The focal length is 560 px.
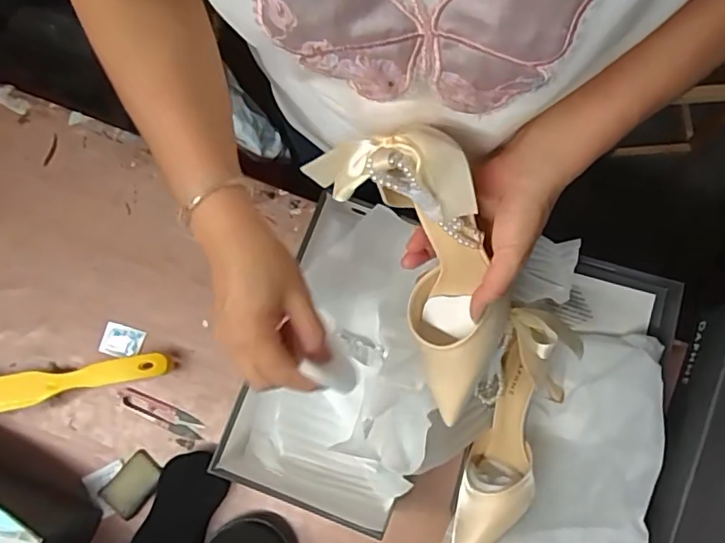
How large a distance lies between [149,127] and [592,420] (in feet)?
1.597

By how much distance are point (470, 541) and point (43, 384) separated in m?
0.466

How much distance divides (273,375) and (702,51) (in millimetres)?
367

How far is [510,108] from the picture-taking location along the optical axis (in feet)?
1.145

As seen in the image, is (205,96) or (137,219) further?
(137,219)

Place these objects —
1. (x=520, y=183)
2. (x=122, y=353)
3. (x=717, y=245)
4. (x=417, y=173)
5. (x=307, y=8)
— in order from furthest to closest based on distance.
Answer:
(x=717, y=245) → (x=122, y=353) → (x=520, y=183) → (x=417, y=173) → (x=307, y=8)

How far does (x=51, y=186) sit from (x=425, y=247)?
49.0 cm

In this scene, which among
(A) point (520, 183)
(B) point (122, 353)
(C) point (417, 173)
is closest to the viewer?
(C) point (417, 173)

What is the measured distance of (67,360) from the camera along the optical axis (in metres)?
0.675

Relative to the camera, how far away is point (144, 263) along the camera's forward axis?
26.64 inches

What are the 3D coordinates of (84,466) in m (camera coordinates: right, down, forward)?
(-0.296, 0.210, 0.655)

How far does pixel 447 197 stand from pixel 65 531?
0.492m

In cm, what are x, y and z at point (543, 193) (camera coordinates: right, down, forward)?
(13.2, -5.6, 38.5)

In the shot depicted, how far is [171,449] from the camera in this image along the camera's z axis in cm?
64.4

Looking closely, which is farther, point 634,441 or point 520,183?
point 634,441

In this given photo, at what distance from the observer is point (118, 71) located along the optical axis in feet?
1.295

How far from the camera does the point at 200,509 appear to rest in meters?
0.621

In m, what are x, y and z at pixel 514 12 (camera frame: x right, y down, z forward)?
(0.075, -0.126, 0.260)

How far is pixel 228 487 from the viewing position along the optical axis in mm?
636

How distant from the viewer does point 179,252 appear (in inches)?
26.66

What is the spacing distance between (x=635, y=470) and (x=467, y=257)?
0.913 feet

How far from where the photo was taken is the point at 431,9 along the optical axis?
0.277 m

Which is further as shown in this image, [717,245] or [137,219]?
[717,245]
